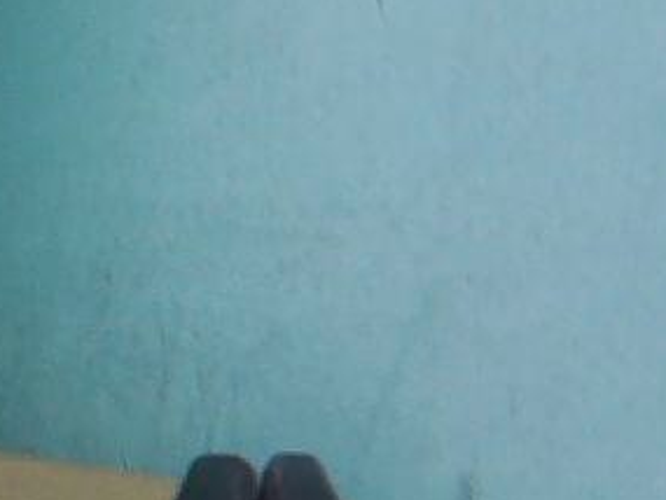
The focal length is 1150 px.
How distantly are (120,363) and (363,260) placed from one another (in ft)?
0.257

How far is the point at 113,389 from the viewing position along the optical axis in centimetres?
33.6

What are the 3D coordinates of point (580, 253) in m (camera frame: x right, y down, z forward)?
(0.072, 0.001, 0.346)

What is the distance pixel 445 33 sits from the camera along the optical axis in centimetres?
35.7

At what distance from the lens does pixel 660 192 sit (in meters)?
0.349

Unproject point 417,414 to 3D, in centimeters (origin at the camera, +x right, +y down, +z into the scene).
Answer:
(2.4, 4.8, 33.7)

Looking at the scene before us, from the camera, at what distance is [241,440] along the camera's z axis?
33.4 centimetres

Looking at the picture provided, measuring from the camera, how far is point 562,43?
1.172 ft

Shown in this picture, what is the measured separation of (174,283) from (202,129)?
49mm

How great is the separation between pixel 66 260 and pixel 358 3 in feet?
0.393

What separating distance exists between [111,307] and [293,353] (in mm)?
56

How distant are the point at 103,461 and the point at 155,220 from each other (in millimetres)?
73

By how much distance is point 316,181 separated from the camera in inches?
13.74

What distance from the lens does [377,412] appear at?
0.337 m

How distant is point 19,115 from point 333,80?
9.7 cm

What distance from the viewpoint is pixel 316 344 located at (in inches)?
13.38

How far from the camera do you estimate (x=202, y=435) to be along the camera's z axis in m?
0.334

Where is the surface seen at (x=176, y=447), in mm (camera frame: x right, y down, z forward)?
(-45, 57, 333)
